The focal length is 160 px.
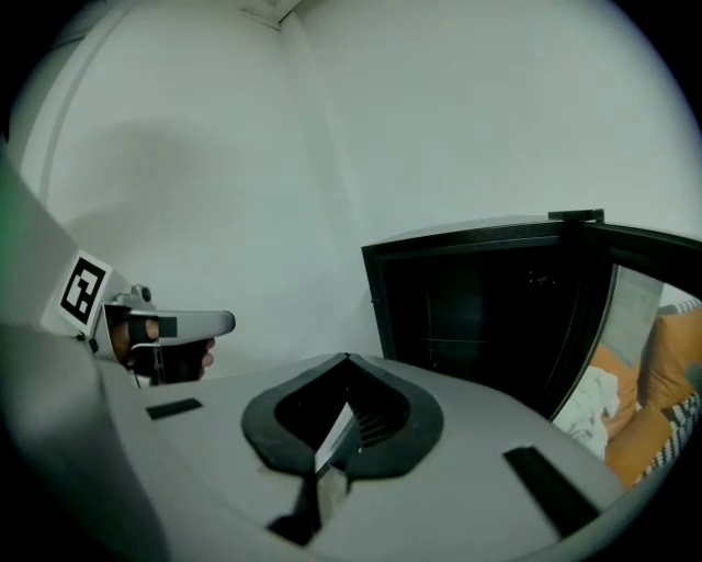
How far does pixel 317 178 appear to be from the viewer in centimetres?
64.8

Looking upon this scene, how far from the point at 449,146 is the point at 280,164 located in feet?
1.979

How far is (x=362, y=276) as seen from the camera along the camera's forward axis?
2.245 ft

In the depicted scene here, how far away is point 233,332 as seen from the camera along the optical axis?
0.401 meters

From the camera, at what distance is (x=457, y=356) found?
547 millimetres

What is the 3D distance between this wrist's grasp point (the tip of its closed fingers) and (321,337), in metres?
0.608

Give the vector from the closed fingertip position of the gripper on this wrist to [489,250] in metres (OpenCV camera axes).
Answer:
(0.202, -0.088, 0.087)

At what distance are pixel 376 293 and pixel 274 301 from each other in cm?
36.6

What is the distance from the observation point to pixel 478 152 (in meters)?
0.361

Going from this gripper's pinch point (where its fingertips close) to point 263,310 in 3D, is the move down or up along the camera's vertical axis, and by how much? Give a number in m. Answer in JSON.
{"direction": "down", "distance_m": 0.057}

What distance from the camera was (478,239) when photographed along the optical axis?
198mm

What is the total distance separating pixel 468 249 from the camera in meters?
0.209

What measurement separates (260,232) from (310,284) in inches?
10.66

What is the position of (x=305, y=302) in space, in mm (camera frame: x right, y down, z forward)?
(-176, 103, 615)

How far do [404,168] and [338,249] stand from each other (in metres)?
0.407

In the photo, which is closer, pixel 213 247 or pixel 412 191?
pixel 213 247

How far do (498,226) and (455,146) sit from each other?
0.419m

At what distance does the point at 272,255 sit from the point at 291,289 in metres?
0.136

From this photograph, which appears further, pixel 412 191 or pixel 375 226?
pixel 375 226

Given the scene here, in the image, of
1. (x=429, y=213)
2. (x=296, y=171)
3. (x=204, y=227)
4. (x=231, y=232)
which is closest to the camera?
(x=204, y=227)

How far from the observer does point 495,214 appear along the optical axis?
1.320ft

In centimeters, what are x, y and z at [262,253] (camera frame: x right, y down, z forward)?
(-28.7, -7.2, 49.5)

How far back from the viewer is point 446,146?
16.01 inches

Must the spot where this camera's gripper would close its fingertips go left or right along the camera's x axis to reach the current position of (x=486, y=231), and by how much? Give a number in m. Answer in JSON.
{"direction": "right", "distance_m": 0.193}

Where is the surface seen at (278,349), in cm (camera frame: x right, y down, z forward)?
(-24.8, 25.1, 50.6)

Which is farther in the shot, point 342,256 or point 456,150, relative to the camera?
point 342,256

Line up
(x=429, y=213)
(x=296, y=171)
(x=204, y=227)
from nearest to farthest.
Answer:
(x=204, y=227) → (x=429, y=213) → (x=296, y=171)
